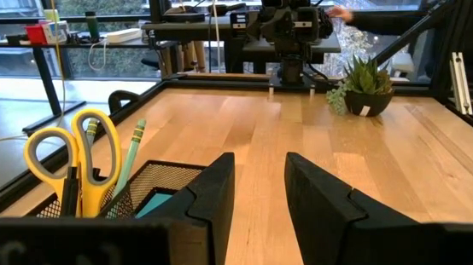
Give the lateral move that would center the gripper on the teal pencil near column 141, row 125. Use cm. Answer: I'd say 9.5 centimetres to the left.
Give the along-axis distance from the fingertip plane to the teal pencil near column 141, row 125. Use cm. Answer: Looks like 13.3 centimetres.
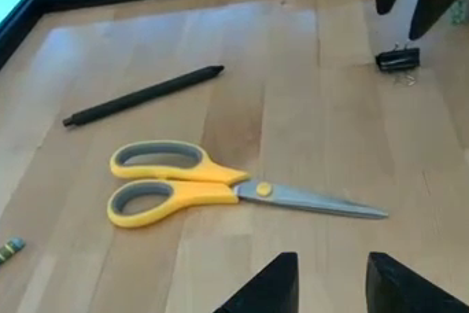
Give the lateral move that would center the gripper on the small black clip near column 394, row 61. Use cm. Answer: I'd say 7.1 centimetres to the right.
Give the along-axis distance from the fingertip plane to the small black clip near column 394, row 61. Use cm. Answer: Looks like 28.3 centimetres.
